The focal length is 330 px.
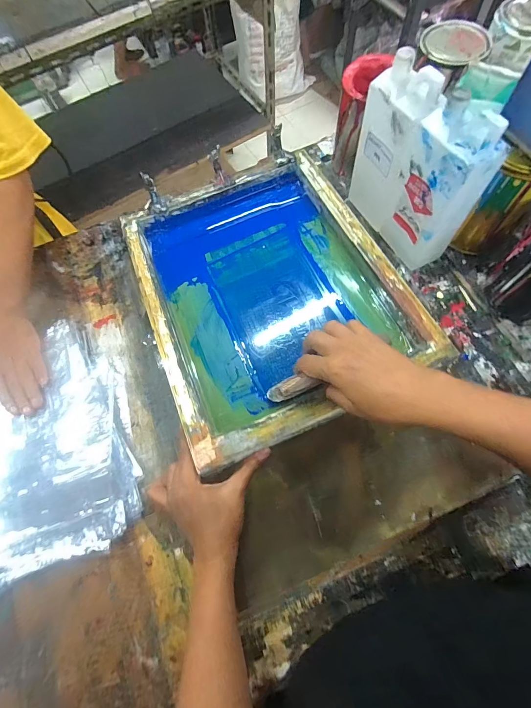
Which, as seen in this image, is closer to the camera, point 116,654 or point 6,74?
point 116,654

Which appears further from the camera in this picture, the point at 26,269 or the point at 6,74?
the point at 6,74

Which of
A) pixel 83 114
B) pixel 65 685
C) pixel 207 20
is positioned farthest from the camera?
pixel 207 20

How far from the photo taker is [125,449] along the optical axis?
455mm

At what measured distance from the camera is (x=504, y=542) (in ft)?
1.304

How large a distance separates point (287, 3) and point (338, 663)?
2346mm

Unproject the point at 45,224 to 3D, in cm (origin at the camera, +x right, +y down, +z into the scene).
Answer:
(-43.6, -25.8, 65.2)

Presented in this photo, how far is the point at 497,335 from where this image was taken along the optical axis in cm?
48.5

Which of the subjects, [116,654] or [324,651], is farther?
[324,651]

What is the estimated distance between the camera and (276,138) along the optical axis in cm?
56.4

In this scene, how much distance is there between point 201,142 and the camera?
45.98 inches

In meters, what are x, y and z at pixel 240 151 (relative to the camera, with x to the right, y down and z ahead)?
(-0.140, -1.123, 1.819)

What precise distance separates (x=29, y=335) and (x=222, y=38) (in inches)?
80.69

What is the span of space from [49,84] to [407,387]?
2.661 m

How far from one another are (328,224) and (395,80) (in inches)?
7.79

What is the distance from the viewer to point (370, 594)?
388 millimetres

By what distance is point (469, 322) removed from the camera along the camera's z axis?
1.637 ft

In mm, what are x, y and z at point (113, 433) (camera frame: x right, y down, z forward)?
(-209, 109, 451)

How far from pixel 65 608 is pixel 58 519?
10.3 cm

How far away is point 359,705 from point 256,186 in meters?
0.844

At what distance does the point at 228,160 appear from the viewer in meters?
1.761

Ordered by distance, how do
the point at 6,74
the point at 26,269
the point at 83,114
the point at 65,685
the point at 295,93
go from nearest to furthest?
1. the point at 65,685
2. the point at 26,269
3. the point at 6,74
4. the point at 83,114
5. the point at 295,93

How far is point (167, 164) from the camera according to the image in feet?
3.775
